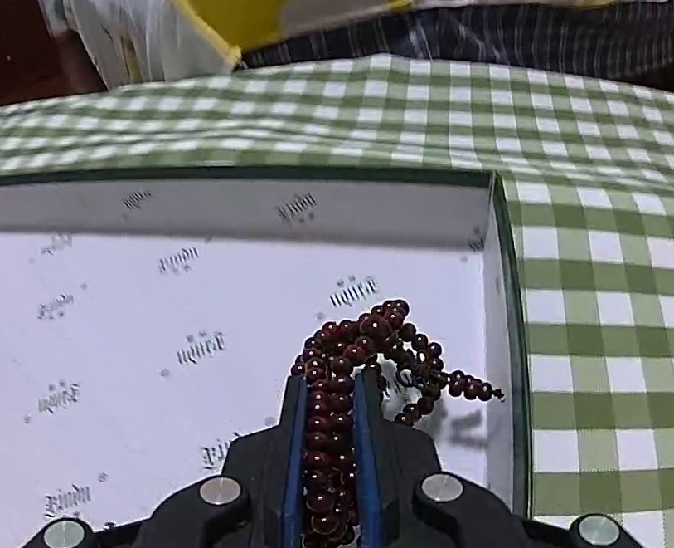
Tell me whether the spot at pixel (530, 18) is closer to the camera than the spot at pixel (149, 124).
No.

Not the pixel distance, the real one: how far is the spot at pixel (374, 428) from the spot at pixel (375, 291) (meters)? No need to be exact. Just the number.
0.10

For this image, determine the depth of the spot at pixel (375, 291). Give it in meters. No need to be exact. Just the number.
0.19

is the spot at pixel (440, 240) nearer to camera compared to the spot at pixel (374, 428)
No.

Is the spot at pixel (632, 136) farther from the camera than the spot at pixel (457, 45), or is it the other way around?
spot at pixel (457, 45)

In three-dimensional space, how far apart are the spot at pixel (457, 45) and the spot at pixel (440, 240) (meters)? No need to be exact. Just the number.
0.37

